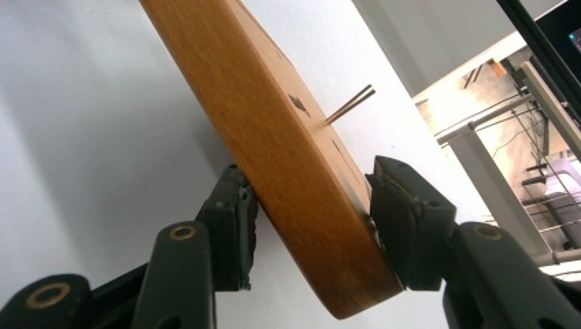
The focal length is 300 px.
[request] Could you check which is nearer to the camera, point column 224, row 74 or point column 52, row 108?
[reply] point column 224, row 74
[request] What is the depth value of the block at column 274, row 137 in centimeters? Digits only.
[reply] 7.8
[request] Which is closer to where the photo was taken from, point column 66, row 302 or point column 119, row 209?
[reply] point column 66, row 302
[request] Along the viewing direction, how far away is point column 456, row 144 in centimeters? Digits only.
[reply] 168.0
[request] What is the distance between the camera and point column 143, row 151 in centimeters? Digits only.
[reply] 15.6
